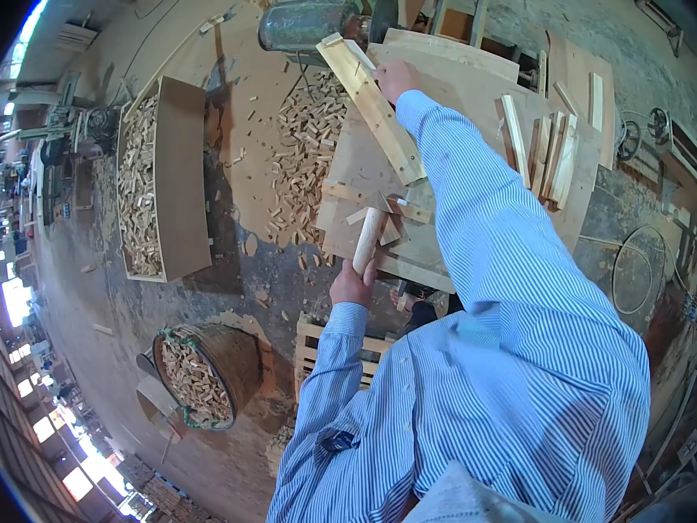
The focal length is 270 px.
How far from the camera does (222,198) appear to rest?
168.0 cm

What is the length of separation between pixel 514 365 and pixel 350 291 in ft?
1.324

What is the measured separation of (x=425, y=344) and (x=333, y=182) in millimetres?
390

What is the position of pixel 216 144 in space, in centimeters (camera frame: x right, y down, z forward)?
(-92.9, -81.4, 159.2)

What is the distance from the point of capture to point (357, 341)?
0.527 meters

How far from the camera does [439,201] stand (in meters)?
0.346

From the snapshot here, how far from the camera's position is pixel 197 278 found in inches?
75.60

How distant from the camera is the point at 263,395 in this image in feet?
6.608

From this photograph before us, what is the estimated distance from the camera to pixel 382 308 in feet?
5.090

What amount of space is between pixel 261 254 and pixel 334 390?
1.382 meters

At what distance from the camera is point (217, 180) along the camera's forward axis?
165.6 cm

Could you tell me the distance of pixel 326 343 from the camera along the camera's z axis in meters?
0.534

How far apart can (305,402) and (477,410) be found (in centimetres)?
32.1

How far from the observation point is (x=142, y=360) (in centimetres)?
190.4

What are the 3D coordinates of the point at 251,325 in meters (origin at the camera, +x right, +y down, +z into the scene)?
(-0.708, 0.461, 1.830)

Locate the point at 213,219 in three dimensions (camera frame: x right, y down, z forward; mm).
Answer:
(-968, -300, 1734)

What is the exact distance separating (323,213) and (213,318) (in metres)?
1.723
